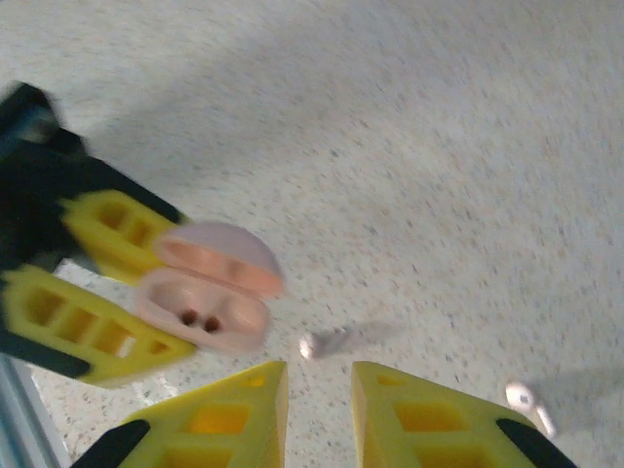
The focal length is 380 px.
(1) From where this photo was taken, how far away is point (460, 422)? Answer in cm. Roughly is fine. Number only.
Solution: 6
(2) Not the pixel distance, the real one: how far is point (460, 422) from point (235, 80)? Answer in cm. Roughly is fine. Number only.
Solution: 34
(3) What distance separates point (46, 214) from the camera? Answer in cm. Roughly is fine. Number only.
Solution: 13
